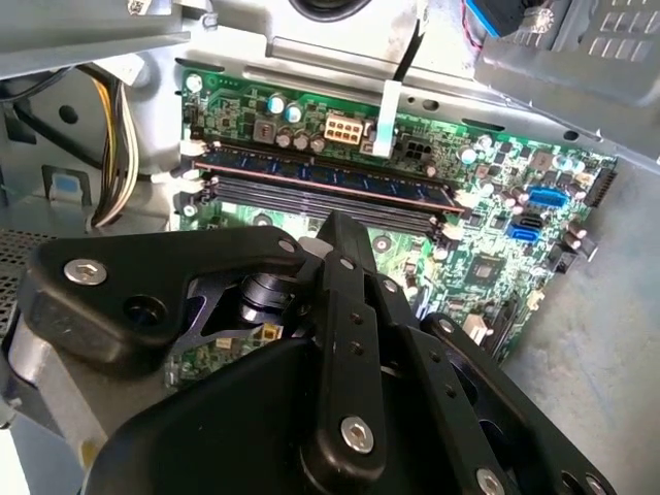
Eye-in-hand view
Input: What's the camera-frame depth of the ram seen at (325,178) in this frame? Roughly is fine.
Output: It's roughly 0.20 meters from the lens.
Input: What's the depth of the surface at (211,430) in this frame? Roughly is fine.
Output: It's roughly 0.06 meters from the lens.
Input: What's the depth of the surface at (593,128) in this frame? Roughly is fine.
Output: It's roughly 0.12 meters from the lens.
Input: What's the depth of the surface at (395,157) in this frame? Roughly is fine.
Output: It's roughly 0.23 meters from the lens.
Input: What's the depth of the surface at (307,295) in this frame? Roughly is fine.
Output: It's roughly 0.11 meters from the lens.
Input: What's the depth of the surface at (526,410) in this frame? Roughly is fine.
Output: It's roughly 0.09 meters from the lens.
